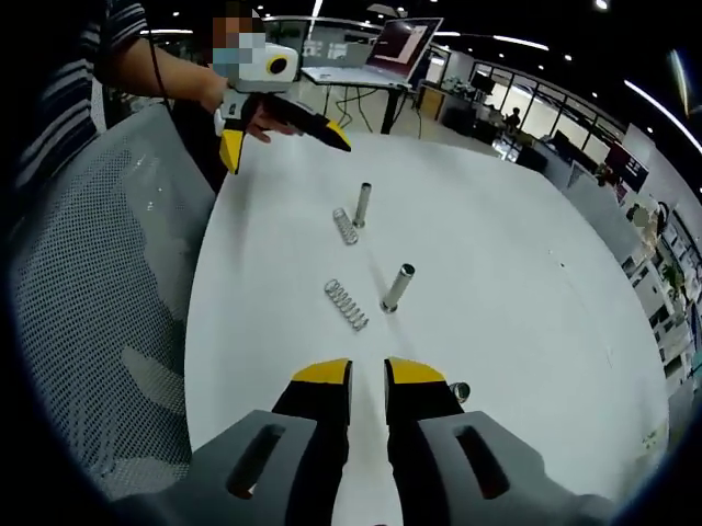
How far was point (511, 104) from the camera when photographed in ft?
11.71

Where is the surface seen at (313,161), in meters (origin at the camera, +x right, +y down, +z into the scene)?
(-0.086, -0.184, 0.396)

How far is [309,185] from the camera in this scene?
33.8 centimetres

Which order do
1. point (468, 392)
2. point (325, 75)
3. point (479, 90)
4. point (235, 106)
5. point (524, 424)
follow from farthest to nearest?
point (479, 90), point (325, 75), point (235, 106), point (524, 424), point (468, 392)

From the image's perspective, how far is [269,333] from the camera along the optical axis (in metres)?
0.18

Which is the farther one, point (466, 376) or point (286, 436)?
point (466, 376)

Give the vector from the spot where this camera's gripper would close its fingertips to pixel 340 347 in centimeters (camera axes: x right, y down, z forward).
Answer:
(-2.0, 1.0, 5.8)

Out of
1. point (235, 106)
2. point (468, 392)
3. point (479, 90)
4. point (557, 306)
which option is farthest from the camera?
point (479, 90)

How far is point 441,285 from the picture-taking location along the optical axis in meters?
0.25

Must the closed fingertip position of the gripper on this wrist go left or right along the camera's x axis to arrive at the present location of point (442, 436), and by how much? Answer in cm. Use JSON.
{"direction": "right", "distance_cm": 1.9}

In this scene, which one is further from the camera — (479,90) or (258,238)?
(479,90)

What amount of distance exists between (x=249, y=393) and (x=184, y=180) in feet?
0.87

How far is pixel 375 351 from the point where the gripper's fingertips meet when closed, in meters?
0.06

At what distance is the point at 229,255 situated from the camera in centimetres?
22.5

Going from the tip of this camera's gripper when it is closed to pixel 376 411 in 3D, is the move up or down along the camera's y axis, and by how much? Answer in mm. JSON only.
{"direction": "down", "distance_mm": 53}

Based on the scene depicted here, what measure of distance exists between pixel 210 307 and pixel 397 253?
21.0 centimetres

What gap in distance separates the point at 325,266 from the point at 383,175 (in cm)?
24.0

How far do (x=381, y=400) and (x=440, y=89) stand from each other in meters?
5.28

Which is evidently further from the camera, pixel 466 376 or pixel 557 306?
pixel 557 306

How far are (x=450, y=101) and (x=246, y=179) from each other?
15.548ft

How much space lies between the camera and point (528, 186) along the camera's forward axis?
0.60 m

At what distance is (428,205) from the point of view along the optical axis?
14.11 inches

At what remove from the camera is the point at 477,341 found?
20.6 centimetres

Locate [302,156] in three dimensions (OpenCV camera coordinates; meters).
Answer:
(-0.111, -0.202, 0.407)

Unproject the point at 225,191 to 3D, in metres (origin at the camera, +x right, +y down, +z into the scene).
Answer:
(-0.205, -0.107, 0.302)

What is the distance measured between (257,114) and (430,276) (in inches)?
11.56

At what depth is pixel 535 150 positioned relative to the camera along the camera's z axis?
2952mm
